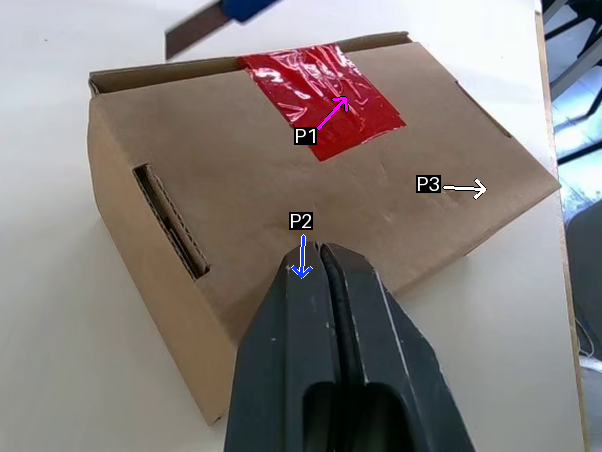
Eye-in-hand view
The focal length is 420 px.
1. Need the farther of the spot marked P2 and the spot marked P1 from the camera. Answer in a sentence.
Measured from the camera, the farther of the spot marked P2 and the spot marked P1 is the spot marked P1.
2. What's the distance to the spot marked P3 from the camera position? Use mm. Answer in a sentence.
The distance from the camera to the spot marked P3 is 142 mm.
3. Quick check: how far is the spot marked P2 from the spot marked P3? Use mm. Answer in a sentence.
The straight-line distance between the spot marked P2 and the spot marked P3 is 92 mm.
